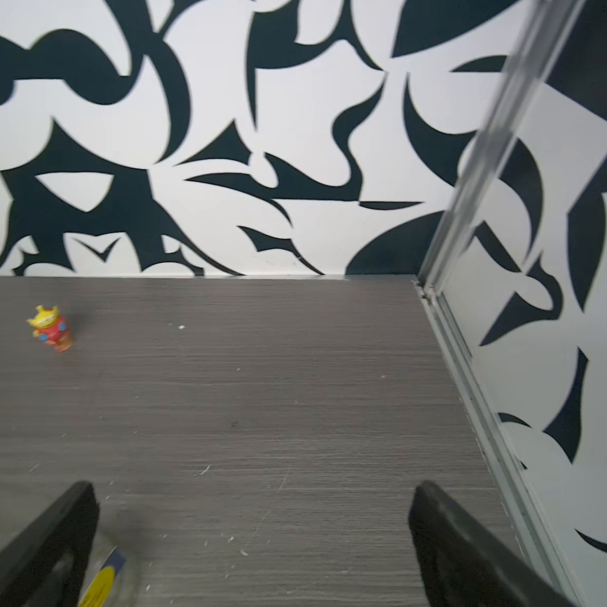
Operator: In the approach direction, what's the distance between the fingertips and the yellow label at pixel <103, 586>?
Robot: Roughly 7.7 cm.
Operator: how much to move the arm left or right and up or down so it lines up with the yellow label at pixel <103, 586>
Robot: 11.5 cm to the left, 20.2 cm down.
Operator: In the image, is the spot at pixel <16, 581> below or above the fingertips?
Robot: Below.
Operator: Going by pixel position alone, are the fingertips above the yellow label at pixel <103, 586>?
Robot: Yes.
